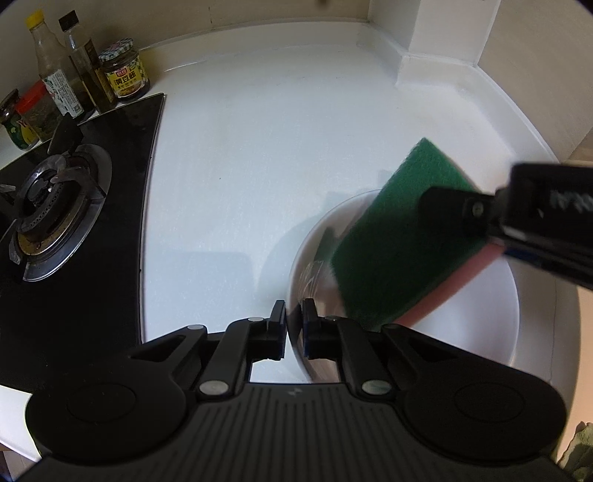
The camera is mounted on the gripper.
- Which is nearer to the camera, would you say: point 215,152 or point 302,75? Format: JSON
- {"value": "point 215,152"}
- Point 75,289 is how far from the camera in metres? Format: JSON
- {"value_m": 0.209}
- I'd like the distance from the camera to point 268,7. Report lengths in metres. Format: JSON
- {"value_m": 0.327}
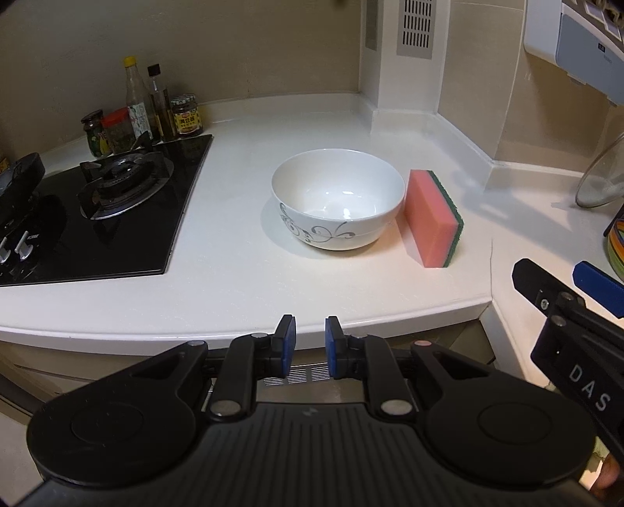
- Which is nearer to the camera, would you say: point 539,113 or point 541,164? Format: JSON
- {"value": "point 539,113"}
- Point 275,113 is how far from the camera in metres? Format: JSON
- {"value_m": 0.662}
- I'd like the distance from the camera to point 247,77. Report lengths in metres. Format: JSON
- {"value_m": 0.591}
